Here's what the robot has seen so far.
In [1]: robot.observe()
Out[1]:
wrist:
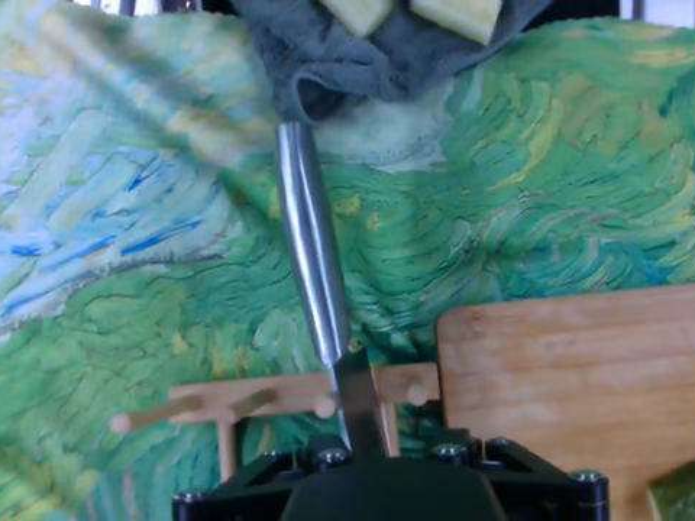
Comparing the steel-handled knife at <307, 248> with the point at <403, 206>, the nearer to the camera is the steel-handled knife at <307, 248>.
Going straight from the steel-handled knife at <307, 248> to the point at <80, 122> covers 0.21 meters.
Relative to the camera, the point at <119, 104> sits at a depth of 0.42 meters.
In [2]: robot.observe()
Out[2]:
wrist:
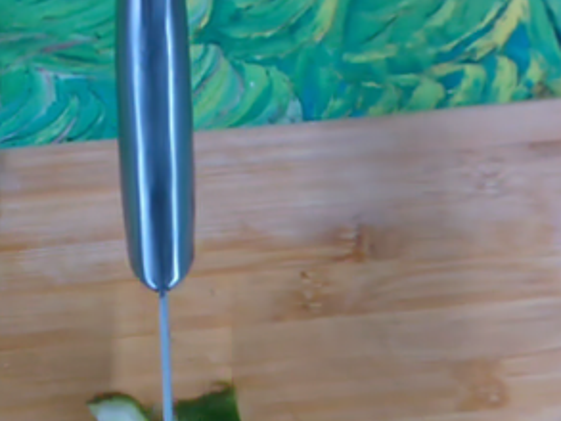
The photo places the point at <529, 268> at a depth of 0.36 meters.
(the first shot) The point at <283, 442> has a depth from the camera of 0.40 meters.
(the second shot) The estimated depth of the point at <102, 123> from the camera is 0.36 meters.
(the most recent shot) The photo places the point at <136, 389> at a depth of 0.33 meters.
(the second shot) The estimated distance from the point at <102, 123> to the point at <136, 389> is 0.11 meters.
